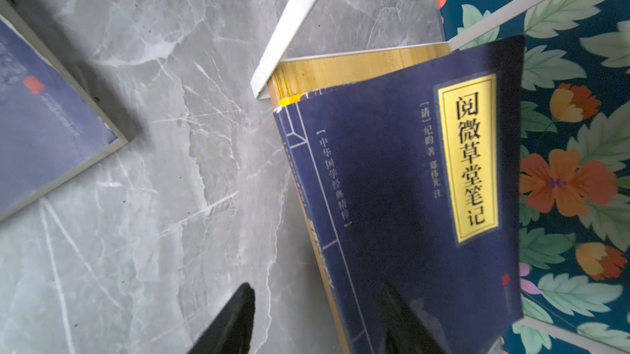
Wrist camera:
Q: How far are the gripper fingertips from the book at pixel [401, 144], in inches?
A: Looks like 3.2in.
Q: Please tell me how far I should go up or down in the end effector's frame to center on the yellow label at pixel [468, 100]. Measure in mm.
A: The gripper should go 57mm up.
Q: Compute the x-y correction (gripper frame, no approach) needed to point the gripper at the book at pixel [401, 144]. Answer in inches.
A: Shift 1.9in to the right and 1.5in up.
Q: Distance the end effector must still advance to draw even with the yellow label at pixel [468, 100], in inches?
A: 2.7in more.
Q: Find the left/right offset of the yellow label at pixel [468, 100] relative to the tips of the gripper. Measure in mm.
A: Roughly 88mm to the right.
